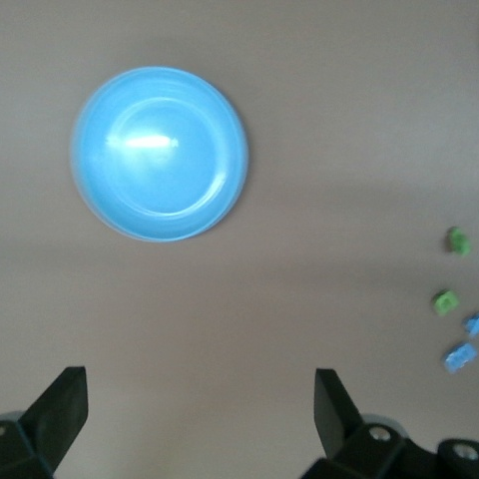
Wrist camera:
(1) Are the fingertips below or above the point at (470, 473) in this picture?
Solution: In the picture, the fingertips are above the point at (470, 473).
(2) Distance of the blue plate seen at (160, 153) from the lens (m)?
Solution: The camera sees the blue plate seen at (160, 153) at a depth of 0.464 metres.
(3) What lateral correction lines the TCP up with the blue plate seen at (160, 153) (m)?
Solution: I need to move sideways to line up with the blue plate seen at (160, 153), and the move is 0.068 metres left.
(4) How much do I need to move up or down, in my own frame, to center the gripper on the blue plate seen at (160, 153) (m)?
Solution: To line the gripper up with the blue plate seen at (160, 153) in its own frame, it must move 0.144 metres up.
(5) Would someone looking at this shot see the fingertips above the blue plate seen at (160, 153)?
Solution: No.
